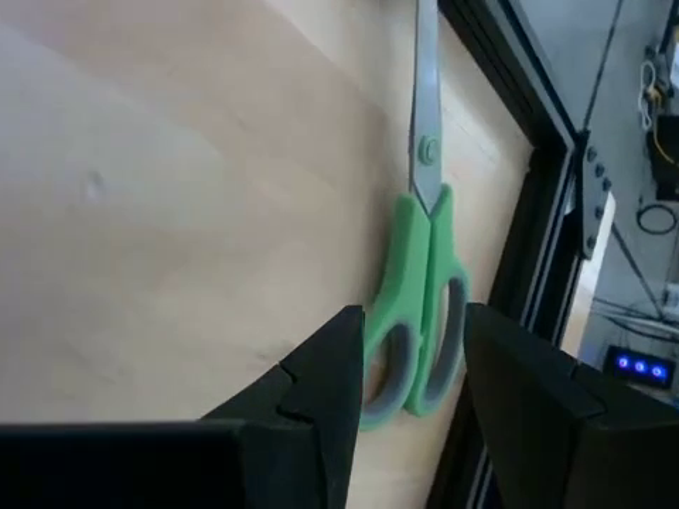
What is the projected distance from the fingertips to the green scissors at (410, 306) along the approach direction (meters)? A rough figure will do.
approx. 0.06 meters
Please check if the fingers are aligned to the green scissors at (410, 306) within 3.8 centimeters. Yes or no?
yes
